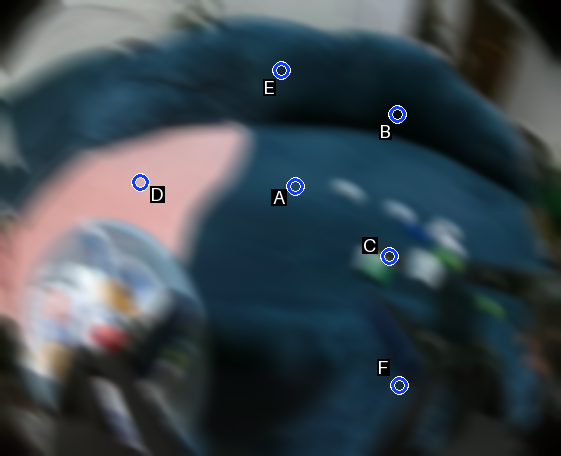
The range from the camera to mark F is 16.2 centimeters.
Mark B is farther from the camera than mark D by 7.2 centimeters.
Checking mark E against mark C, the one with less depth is mark C.
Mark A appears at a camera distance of 33.0 centimeters.
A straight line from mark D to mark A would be 26.9 centimeters long.
